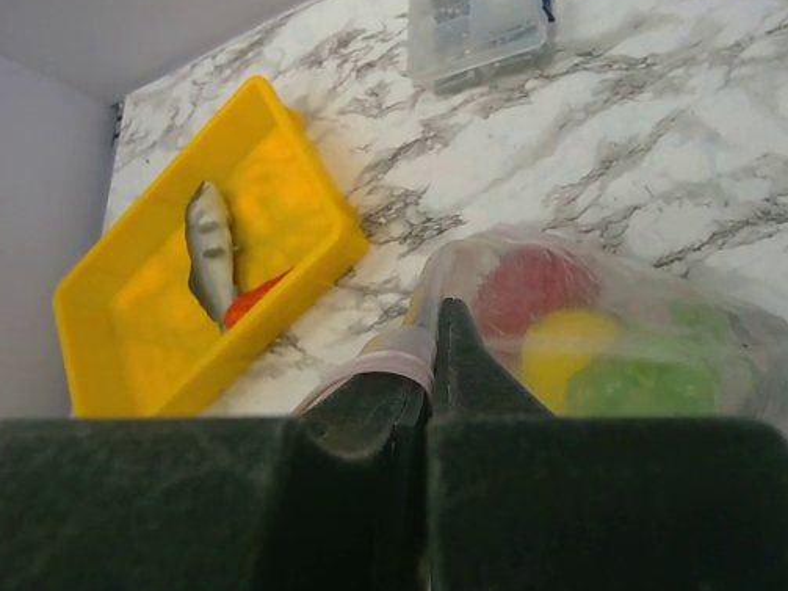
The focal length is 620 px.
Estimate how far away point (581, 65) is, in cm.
53.3
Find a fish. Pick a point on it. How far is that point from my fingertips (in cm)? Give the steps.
Where the fingertips would meet: at (442, 315), depth ≈ 14.9 cm
Fish: at (209, 254), depth ≈ 63.7 cm
Forward = object depth - fingertip depth = 63.7 - 14.9 = 48.8 cm
Right of the fingertips ≈ -26.3 cm
Down from the fingertips ≈ 0.2 cm
Total distance = sqrt(forward^2 + right^2 + down^2) = sqrt(48.8^2 + (-26.3)^2 + 0.2^2) = 55.4 cm
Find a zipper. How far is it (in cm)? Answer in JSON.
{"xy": [378, 366], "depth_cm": 10.2}
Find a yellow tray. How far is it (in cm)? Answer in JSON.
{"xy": [119, 317], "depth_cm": 73.8}
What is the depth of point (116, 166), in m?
0.85
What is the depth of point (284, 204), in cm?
65.6
